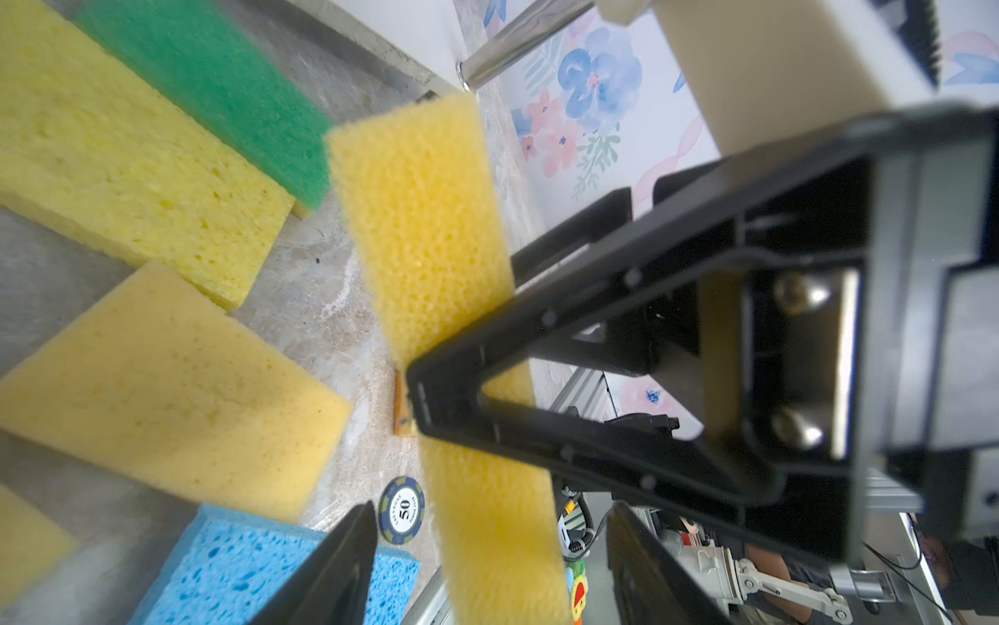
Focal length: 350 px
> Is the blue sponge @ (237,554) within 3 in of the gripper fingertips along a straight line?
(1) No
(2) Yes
1
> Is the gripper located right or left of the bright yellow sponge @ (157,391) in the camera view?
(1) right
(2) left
1
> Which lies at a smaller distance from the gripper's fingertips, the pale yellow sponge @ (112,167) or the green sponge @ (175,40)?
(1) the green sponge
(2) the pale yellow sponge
2
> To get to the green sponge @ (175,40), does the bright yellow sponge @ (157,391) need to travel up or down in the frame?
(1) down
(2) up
2
